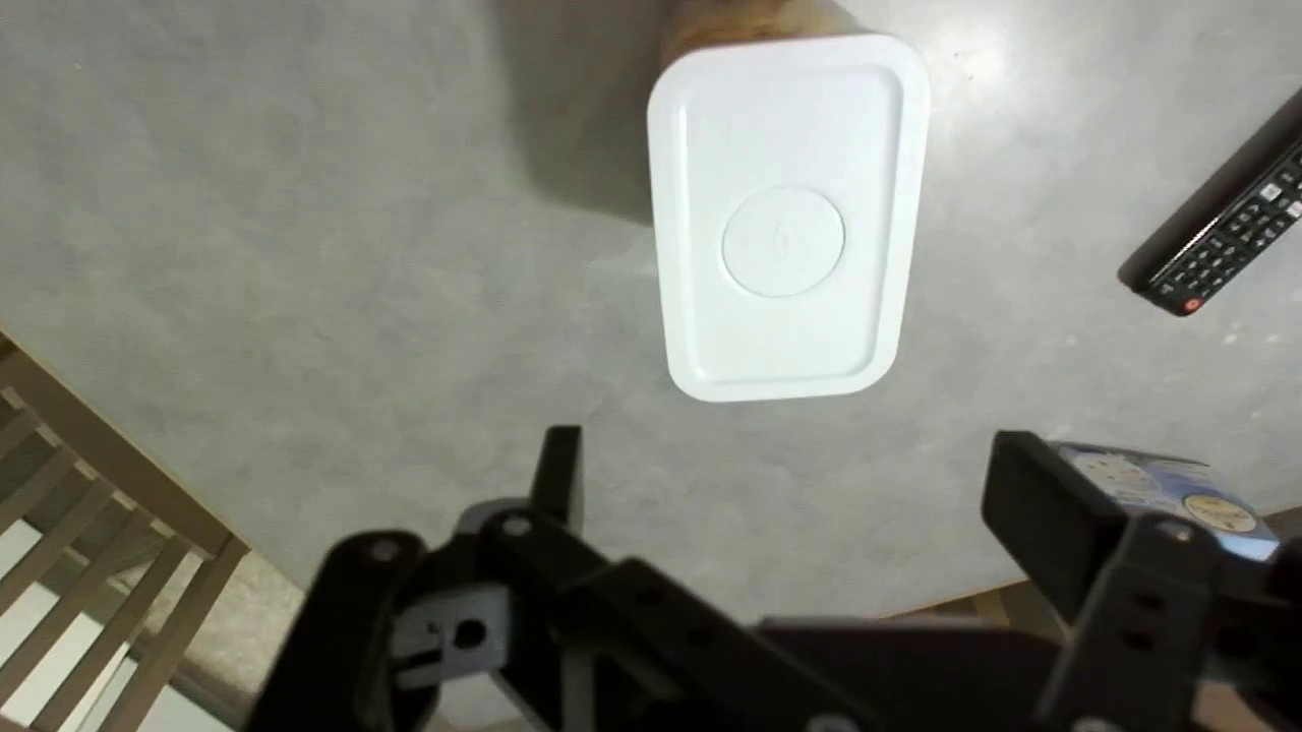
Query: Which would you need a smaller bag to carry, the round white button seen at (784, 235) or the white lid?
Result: The round white button
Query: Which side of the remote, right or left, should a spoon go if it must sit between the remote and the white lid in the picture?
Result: Left
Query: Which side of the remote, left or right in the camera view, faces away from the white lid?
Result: Right
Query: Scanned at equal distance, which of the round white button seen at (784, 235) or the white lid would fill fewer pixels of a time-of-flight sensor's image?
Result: The round white button
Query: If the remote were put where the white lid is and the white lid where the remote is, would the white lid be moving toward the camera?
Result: No
